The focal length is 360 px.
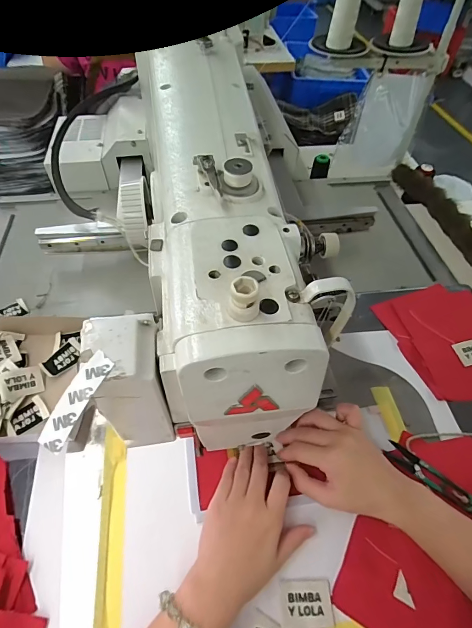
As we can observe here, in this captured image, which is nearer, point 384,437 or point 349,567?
point 349,567

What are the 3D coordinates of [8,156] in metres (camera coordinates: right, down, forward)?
(-0.480, -0.333, 0.759)

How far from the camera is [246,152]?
0.340 m

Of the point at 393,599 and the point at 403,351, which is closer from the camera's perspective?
the point at 393,599

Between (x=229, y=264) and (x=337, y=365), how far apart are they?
0.290 meters

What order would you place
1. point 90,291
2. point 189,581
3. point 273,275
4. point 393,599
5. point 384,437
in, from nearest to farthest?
point 273,275 → point 189,581 → point 393,599 → point 384,437 → point 90,291

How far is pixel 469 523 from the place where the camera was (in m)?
0.345

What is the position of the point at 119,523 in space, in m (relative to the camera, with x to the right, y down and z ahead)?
(-0.122, 0.219, 0.376)

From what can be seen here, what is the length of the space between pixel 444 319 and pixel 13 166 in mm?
880

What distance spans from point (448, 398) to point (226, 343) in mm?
397

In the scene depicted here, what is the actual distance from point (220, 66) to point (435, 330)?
18.18 inches

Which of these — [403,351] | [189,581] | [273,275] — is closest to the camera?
[273,275]

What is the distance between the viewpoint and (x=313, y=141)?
1.433 meters

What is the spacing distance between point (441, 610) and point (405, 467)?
0.126 meters

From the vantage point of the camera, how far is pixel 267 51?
5.261 feet

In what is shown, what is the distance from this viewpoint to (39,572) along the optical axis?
35.0cm

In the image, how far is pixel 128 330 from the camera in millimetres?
226

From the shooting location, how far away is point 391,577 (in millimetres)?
356

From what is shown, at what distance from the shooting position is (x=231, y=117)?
38.1 centimetres

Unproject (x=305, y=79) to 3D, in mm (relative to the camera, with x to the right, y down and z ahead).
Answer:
(300, -1014, 1565)

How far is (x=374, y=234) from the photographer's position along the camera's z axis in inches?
26.87

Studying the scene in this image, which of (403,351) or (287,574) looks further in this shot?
(403,351)

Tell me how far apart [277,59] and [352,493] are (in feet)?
5.794
